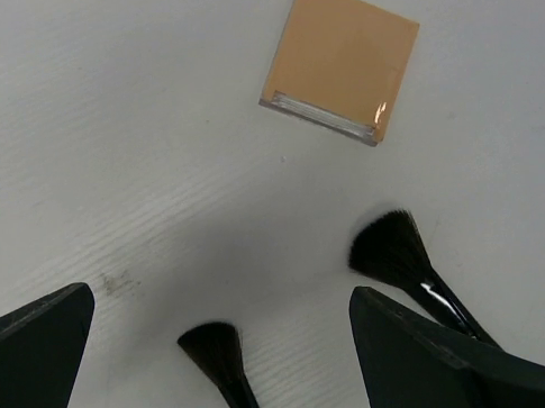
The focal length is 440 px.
The thin tan square compact: how wide?

about 0.064m

Estimate depth: the thin tan square compact.

about 0.219m

